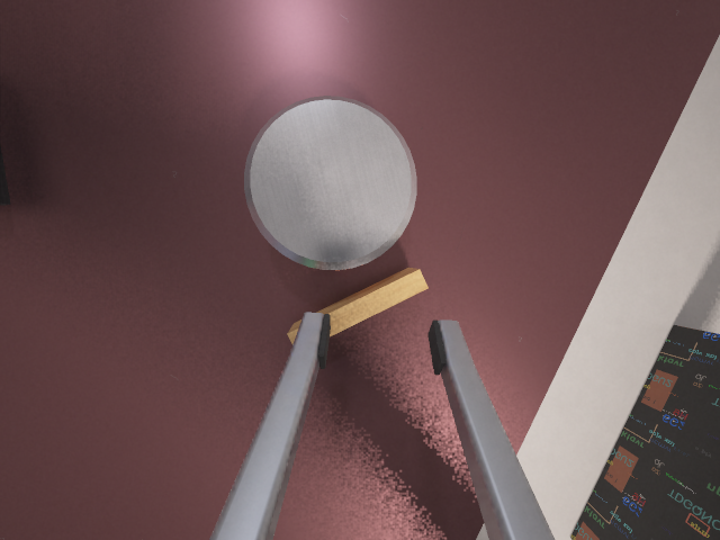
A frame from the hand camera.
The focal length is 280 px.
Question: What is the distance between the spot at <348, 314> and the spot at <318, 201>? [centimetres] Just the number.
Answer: 6.0

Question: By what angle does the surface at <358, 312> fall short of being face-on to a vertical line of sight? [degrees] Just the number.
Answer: 0

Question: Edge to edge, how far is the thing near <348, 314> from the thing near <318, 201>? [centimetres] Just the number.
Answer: 1.6

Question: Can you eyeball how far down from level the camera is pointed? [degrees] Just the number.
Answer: 85

